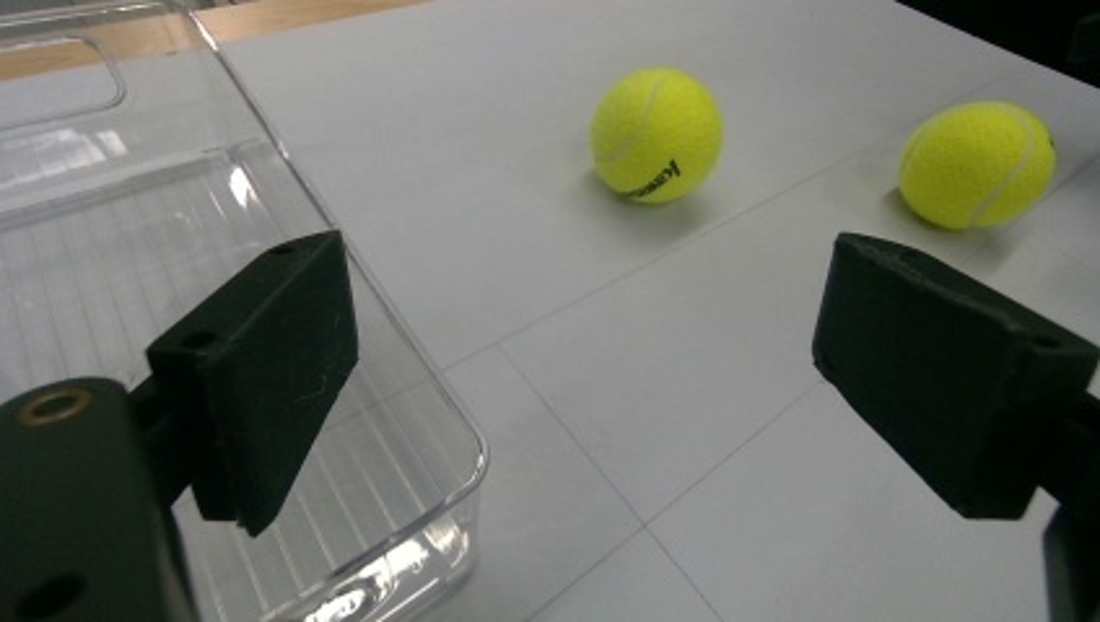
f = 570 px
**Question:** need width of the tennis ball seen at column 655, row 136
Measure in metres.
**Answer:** 0.062 m

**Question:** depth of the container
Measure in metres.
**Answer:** 0.273 m

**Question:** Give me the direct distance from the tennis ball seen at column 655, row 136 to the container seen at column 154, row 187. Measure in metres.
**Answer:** 0.243 m

